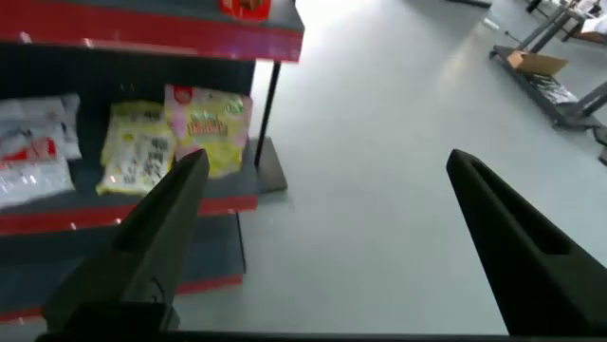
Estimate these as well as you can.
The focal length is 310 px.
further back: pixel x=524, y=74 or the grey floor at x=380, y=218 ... pixel x=524, y=74
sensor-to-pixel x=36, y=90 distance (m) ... 0.70
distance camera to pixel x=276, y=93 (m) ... 1.69
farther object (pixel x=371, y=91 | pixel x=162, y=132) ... pixel x=371, y=91
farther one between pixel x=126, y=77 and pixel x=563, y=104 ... pixel x=563, y=104
